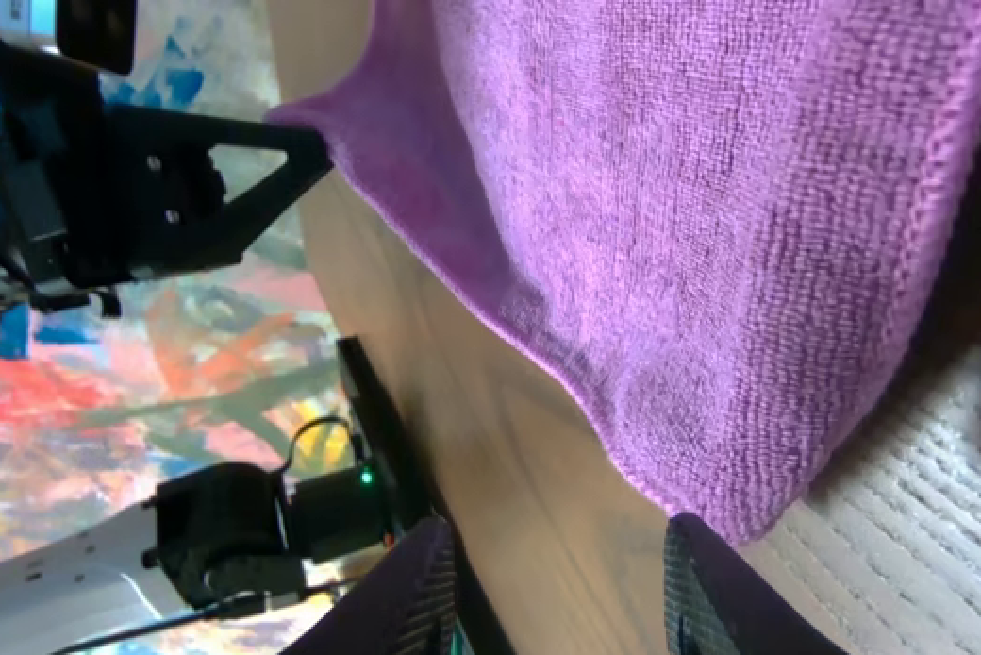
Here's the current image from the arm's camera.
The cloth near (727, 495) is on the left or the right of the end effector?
right
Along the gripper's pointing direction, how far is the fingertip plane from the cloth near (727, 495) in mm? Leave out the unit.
17
